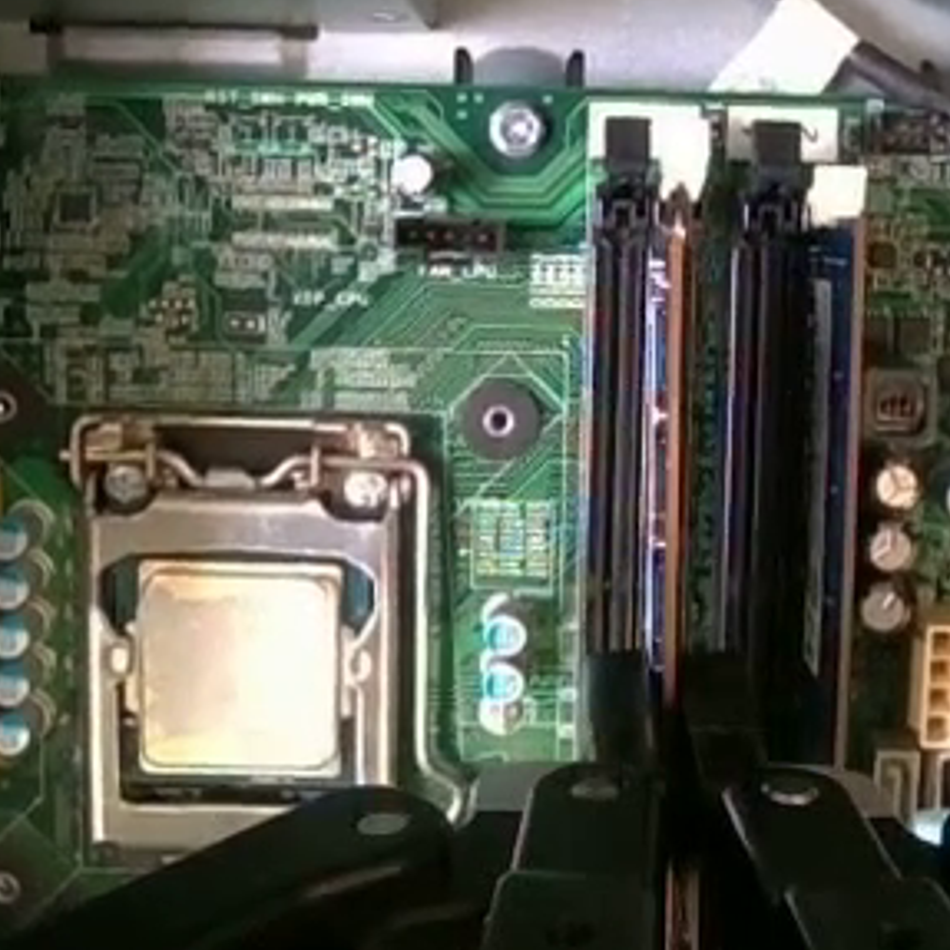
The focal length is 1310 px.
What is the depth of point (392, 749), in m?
0.197
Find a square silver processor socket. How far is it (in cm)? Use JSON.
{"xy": [233, 696], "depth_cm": 19.5}
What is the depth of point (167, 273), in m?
0.195
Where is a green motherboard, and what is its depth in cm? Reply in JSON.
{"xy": [34, 481], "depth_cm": 19.6}
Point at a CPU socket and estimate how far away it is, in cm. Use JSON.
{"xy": [253, 630], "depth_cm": 19.4}
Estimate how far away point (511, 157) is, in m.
0.194
